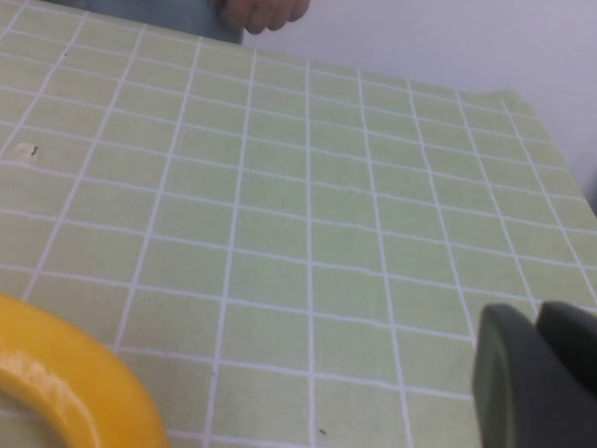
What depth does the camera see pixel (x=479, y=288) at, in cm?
40.0 centimeters
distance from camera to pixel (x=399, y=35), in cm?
67.7 centimeters
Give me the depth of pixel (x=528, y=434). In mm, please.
74 millimeters
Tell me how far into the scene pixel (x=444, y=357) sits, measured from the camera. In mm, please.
347 millimeters
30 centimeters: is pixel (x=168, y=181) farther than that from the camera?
yes
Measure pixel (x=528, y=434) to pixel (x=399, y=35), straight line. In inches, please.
25.7 inches
